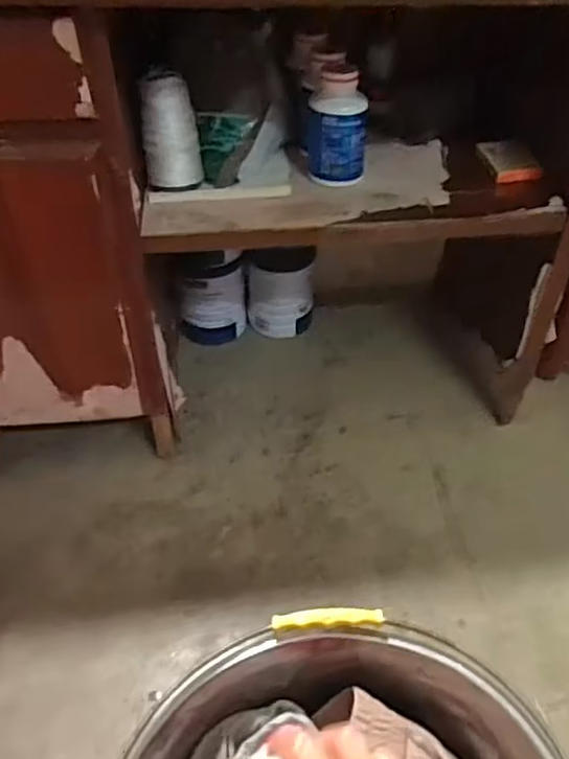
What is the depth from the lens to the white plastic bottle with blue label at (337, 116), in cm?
83.5
